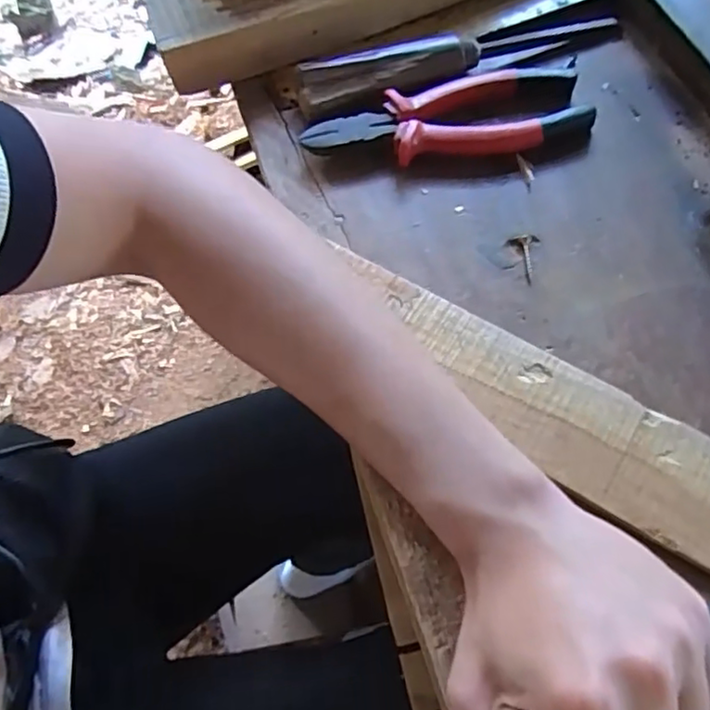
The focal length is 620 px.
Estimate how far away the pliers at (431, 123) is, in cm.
41.1
